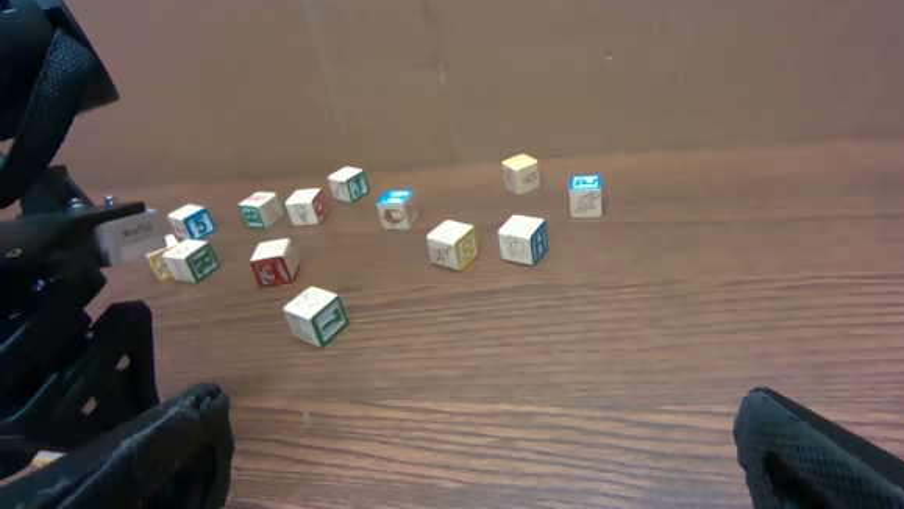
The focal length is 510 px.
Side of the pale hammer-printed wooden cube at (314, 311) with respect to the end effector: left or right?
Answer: left
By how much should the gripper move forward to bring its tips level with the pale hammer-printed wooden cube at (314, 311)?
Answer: 234 mm
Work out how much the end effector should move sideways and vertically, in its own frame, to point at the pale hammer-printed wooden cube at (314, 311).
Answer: 132 mm left, 137 mm down
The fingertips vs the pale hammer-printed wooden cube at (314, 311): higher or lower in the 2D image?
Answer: lower
